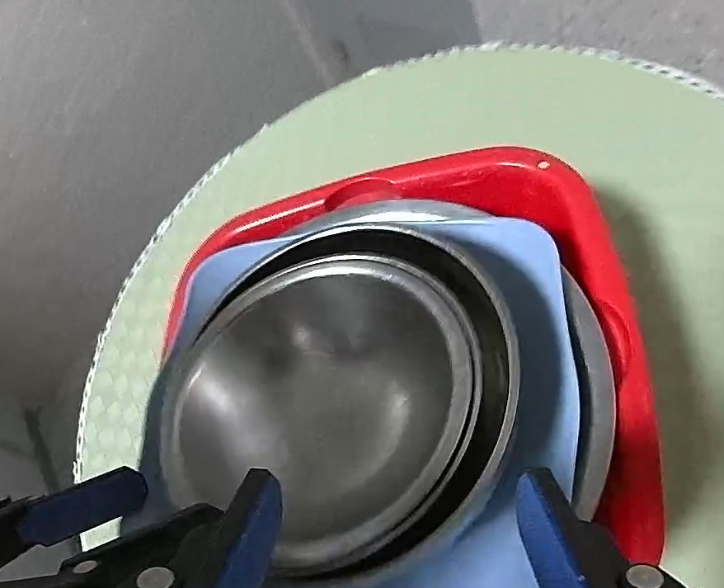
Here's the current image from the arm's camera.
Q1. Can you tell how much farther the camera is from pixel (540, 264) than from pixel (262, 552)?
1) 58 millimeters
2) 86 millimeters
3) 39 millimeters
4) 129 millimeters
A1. 2) 86 millimeters

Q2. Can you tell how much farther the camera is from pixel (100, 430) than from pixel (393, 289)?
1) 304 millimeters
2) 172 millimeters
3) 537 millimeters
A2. 2) 172 millimeters

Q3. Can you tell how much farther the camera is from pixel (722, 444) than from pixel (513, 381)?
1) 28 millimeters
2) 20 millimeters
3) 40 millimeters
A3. 3) 40 millimeters

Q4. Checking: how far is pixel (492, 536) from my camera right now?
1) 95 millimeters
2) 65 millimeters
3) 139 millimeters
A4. 3) 139 millimeters

